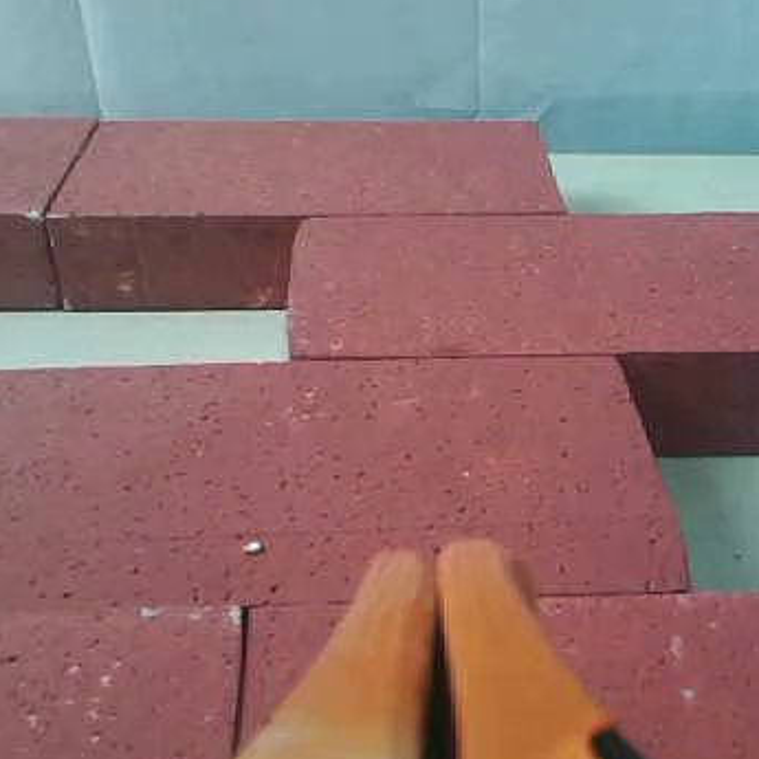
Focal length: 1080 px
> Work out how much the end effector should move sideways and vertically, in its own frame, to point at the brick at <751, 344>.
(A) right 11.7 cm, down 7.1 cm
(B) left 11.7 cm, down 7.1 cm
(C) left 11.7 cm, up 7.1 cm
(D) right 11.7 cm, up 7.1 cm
(A)
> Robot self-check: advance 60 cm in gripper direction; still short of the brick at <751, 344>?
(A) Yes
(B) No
(B)
